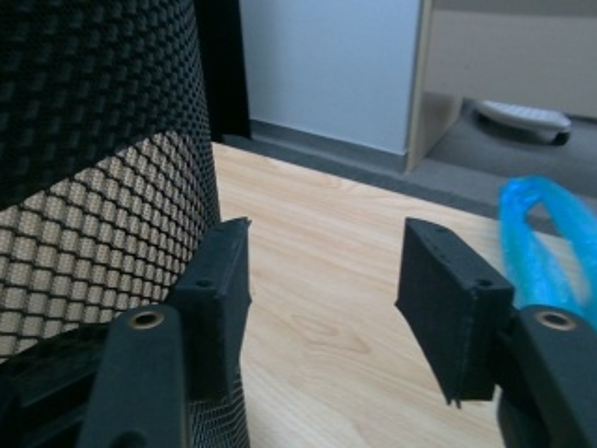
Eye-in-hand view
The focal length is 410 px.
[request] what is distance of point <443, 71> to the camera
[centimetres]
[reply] 130.6 centimetres
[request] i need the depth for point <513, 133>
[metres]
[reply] 1.722 metres
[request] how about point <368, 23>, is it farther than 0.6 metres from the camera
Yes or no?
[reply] yes
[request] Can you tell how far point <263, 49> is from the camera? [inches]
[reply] 62.3 inches
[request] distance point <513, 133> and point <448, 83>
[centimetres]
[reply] 59.2 centimetres
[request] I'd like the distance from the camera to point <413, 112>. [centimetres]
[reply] 141.1 centimetres
